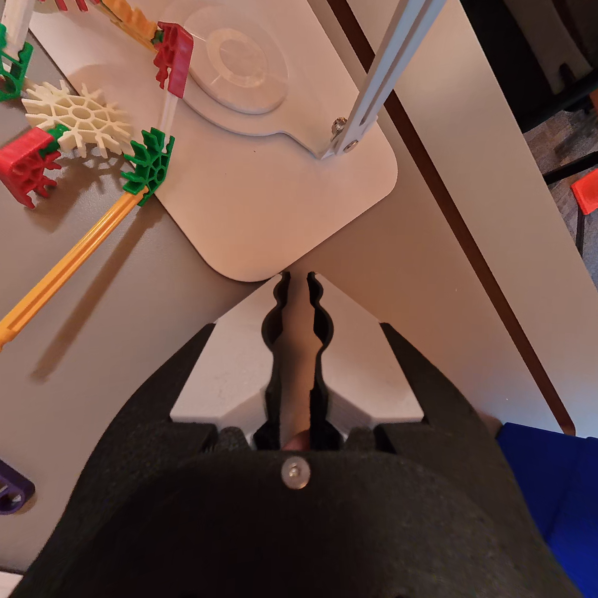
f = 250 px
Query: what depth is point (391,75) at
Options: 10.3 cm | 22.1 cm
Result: 10.3 cm
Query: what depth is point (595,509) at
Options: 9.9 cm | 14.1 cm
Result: 14.1 cm
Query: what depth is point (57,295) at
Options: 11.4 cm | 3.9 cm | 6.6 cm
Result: 11.4 cm
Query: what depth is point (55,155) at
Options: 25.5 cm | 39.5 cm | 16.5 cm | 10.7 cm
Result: 10.7 cm
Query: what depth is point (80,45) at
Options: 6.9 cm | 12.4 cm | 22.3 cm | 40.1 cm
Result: 12.4 cm
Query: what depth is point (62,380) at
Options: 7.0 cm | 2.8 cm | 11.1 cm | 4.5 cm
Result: 11.1 cm
